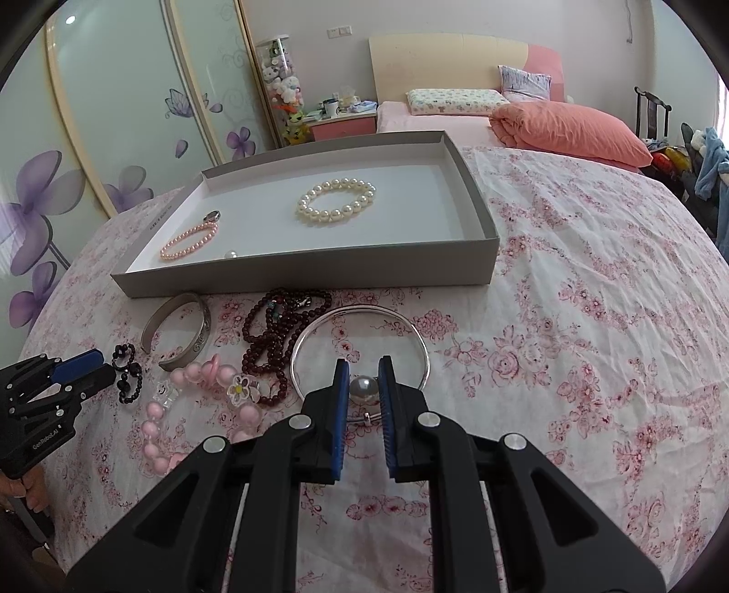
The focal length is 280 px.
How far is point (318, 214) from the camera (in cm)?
22.2
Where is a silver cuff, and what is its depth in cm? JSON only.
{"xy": [188, 355], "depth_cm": 15.2}
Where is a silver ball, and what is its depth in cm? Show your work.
Pixel: (363, 387)
Edges: (364, 375), (364, 405)
Apparent size = 405 − 375 = 30 px
Actual size ≈ 1.4 cm
Depth = focal length × actual size ÷ apparent size = 280 × 1.4 ÷ 30 = 13.1 cm
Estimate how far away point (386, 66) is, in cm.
147.2
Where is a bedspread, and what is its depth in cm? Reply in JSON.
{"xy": [593, 345], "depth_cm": 11.8}
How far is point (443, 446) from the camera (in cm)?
6.2
